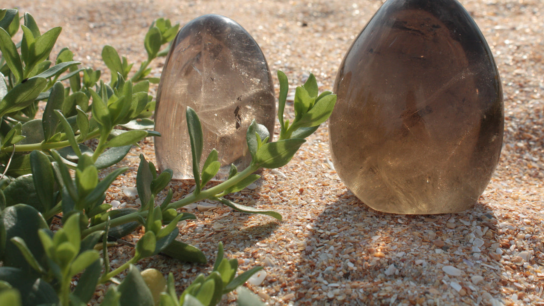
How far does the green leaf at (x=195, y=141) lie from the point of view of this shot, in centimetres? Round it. ~26 centimetres
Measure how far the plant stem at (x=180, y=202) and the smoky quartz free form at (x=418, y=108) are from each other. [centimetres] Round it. ~9 centimetres
